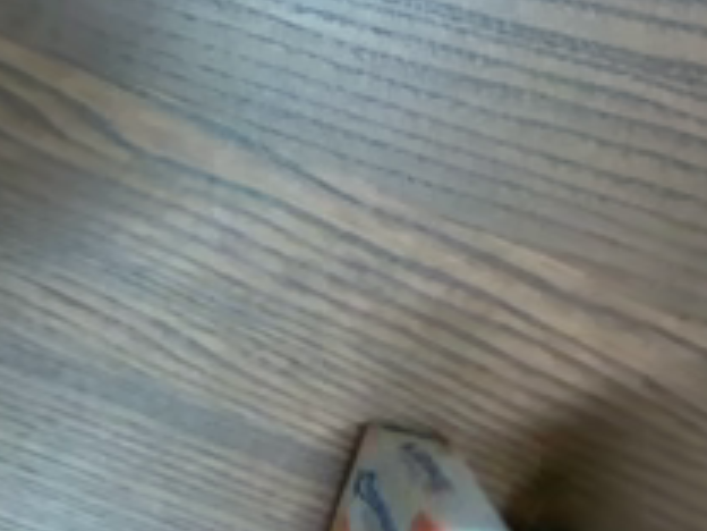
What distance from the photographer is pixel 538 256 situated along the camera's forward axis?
1.018 feet

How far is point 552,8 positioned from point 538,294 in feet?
0.249

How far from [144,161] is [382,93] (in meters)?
0.062

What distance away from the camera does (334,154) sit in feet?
0.938

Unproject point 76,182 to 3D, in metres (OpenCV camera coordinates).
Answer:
(-0.069, -0.021, 0.270)

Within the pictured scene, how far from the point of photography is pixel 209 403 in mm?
299

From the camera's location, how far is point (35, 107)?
26.1 centimetres

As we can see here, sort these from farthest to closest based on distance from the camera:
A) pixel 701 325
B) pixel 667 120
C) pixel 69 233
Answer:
1. pixel 701 325
2. pixel 667 120
3. pixel 69 233

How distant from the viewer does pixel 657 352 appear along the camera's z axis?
329mm

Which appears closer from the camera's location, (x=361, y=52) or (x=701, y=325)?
(x=361, y=52)

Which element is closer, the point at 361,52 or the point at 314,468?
the point at 361,52

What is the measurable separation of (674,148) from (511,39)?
0.055 meters

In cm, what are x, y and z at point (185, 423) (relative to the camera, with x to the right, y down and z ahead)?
(-4.6, 4.3, 30.0)

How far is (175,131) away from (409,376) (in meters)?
0.094

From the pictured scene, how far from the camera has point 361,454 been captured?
1.025 feet

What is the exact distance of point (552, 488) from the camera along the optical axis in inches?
13.20

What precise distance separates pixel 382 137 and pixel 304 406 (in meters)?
0.076

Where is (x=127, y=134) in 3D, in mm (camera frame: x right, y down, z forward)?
(-56, -32, 269)

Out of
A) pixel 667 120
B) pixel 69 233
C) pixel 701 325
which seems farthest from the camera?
pixel 701 325

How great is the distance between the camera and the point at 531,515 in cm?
33.7

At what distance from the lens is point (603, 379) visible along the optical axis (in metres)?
0.328

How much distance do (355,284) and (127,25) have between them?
91 mm
